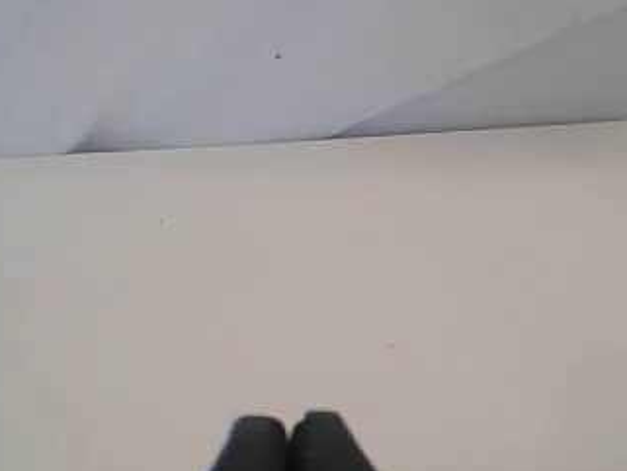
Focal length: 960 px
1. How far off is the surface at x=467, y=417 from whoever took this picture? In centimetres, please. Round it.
~43 cm
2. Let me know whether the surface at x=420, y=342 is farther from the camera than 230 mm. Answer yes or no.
yes
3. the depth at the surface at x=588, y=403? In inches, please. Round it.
~17 in
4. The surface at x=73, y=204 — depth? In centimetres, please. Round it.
~62 cm
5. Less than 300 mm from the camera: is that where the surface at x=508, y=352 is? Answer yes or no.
no
